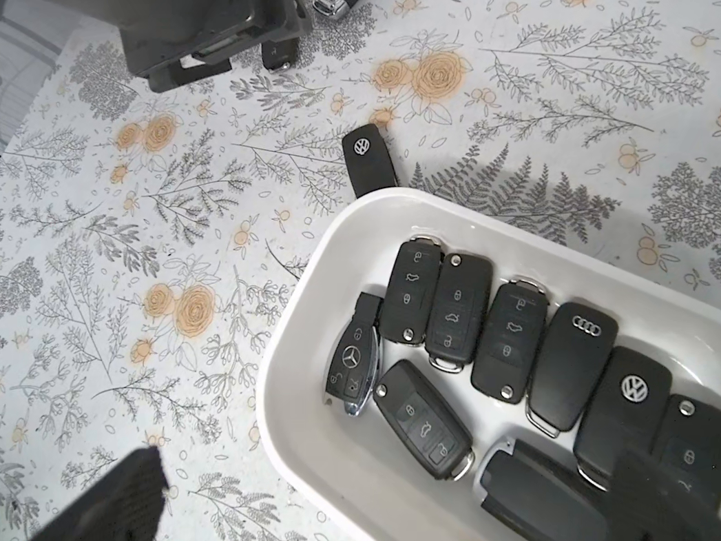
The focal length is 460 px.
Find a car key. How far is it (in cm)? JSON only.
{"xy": [425, 424], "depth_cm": 27.5}
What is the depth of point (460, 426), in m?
0.273
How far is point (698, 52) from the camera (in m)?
0.312
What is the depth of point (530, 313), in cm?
27.7
